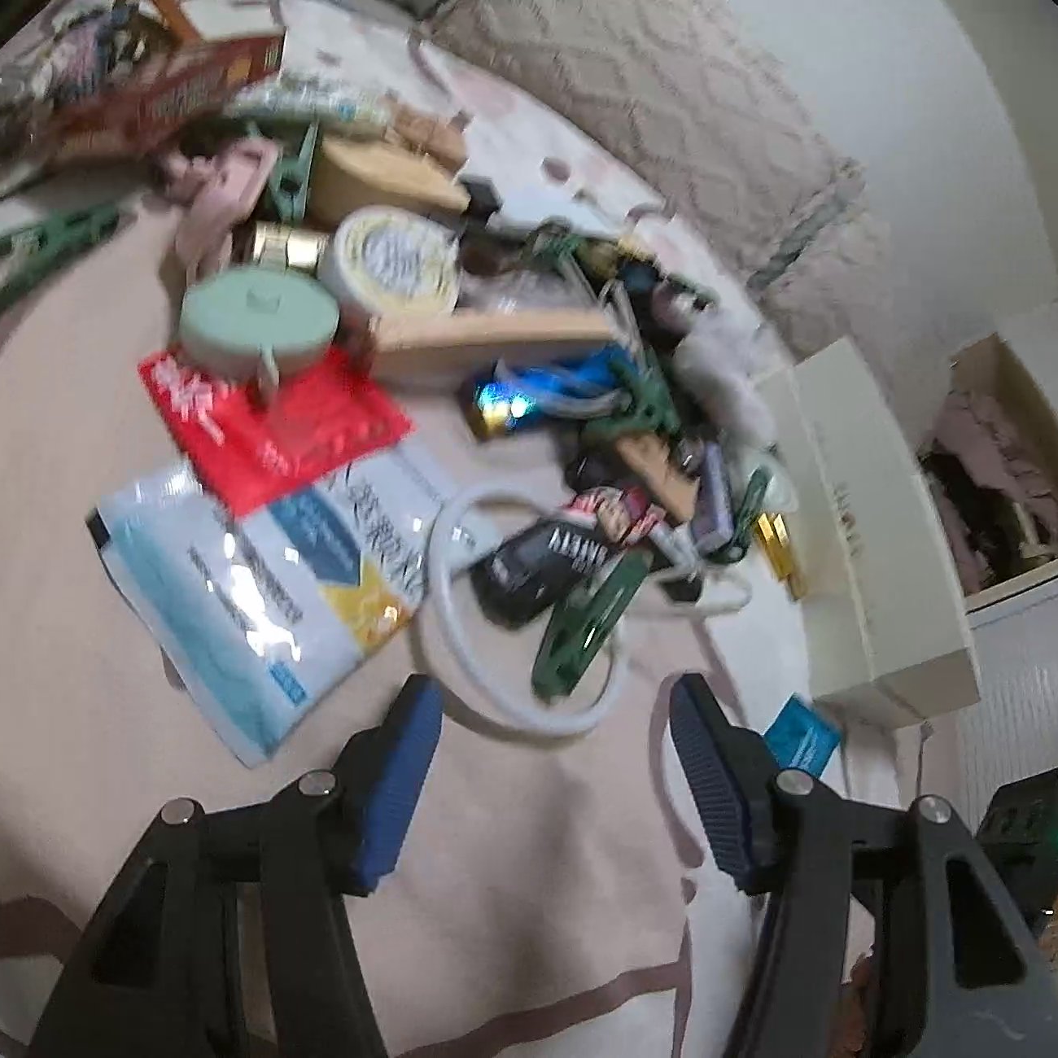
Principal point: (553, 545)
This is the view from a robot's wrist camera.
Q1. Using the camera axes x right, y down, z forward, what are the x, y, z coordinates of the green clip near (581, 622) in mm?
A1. (9, 19, 151)

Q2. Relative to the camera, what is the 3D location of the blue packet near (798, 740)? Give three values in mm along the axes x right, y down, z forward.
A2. (109, 80, 191)

